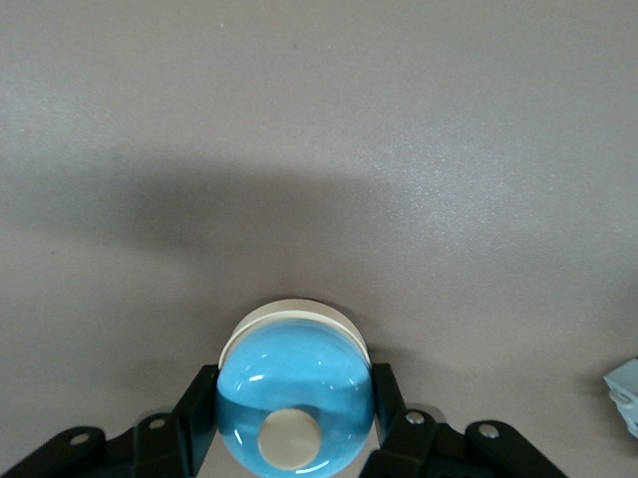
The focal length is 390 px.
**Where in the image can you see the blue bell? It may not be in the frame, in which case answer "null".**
(294, 392)

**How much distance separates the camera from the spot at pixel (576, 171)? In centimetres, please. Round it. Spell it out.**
Fifteen centimetres.

